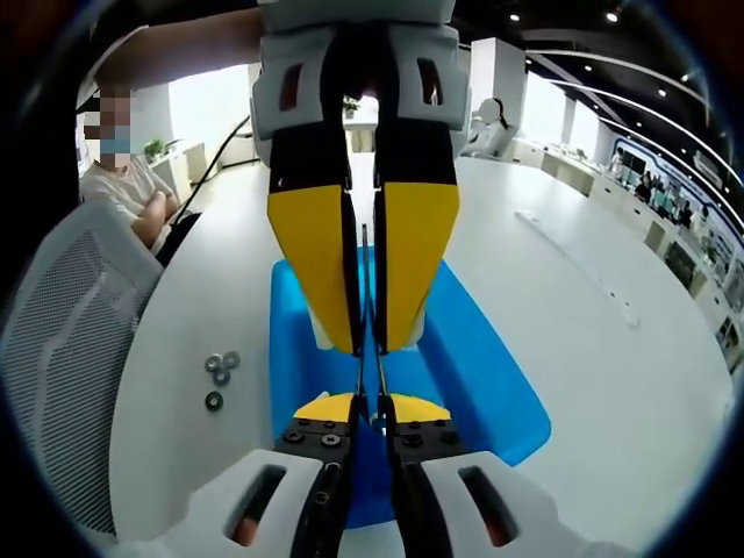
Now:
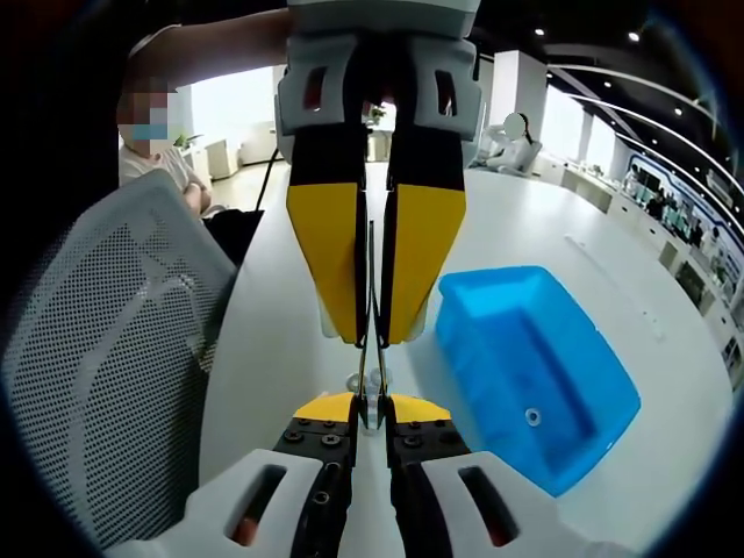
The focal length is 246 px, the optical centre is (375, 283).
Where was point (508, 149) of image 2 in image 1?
[482, 134]
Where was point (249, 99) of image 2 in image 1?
[229, 97]
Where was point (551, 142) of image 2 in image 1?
[532, 129]
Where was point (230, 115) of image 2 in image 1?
[208, 118]
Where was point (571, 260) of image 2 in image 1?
[513, 237]
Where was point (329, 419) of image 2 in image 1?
on the gripper
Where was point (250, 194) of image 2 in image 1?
[228, 196]
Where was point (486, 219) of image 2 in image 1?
hidden
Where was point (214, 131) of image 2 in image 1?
[192, 135]
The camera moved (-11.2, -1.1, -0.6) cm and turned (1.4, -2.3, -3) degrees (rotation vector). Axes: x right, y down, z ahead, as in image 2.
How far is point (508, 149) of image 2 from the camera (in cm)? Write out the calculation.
Match in image 1: (482, 134)
Lens distortion: too large to triangulate
Depth ≈ 175.2 cm
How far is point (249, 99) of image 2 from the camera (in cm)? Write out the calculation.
Match in image 1: (229, 97)
Lens distortion: too large to triangulate
Depth ≈ 283.3 cm
